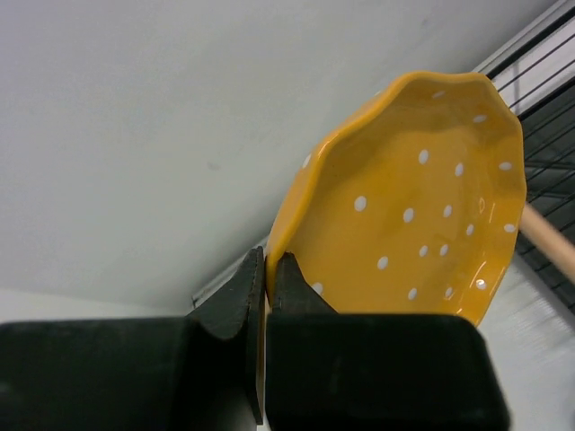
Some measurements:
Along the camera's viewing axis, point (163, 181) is 559 mm out.
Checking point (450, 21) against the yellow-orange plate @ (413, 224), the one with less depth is the yellow-orange plate @ (413, 224).
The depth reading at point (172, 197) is 588 mm.
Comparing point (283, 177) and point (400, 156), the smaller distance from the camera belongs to point (400, 156).
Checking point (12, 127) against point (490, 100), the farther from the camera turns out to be point (12, 127).
